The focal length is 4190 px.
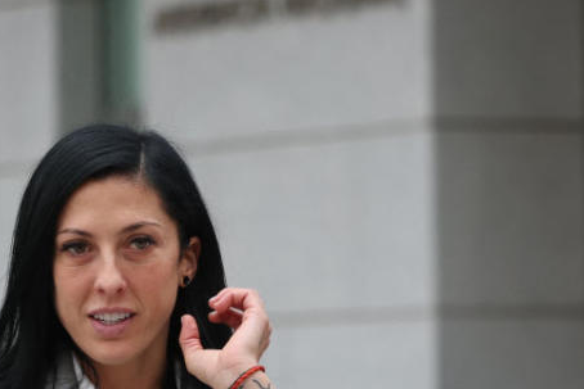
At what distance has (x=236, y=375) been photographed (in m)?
7.45

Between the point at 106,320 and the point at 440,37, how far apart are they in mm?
12535

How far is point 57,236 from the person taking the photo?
7.63 meters

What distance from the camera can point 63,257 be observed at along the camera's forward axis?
762cm

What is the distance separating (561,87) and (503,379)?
1.49 metres

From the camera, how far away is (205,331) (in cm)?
789

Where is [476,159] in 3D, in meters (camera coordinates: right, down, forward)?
(0.89, -0.17, 20.29)

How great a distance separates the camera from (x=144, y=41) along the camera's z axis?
23.1 metres

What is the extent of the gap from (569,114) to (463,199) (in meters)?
0.89

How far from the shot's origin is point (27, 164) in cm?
2344

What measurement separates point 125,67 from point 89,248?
1584cm

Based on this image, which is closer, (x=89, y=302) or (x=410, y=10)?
(x=89, y=302)

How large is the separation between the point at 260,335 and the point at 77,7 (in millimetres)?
15776

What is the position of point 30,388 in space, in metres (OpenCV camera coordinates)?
(-0.49, 0.36, 7.79)

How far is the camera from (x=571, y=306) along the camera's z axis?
20846 mm

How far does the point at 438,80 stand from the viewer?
20.0 metres

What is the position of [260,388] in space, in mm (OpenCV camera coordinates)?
(-56, 343, 7392)

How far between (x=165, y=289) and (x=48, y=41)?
15.6 m

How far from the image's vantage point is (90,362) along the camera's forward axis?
7859 millimetres

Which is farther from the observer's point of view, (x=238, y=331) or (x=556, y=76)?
(x=556, y=76)
